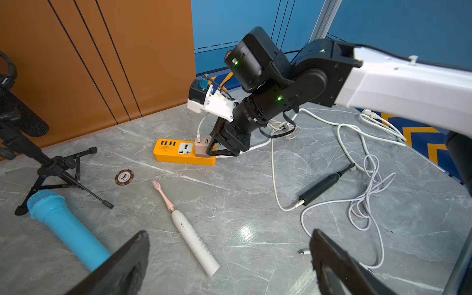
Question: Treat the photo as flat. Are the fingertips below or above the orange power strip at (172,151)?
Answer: Below

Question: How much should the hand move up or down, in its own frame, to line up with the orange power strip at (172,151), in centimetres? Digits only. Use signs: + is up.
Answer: -11.4

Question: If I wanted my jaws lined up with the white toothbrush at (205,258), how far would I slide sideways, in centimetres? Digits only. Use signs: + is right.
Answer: -4.6

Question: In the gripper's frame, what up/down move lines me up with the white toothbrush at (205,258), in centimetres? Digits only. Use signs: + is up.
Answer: -22.0

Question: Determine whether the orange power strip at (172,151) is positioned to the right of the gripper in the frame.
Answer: Nope

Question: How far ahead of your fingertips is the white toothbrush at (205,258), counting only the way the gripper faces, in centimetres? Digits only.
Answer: 11.8

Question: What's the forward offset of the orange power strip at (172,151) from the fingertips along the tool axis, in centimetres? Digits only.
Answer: 30.5

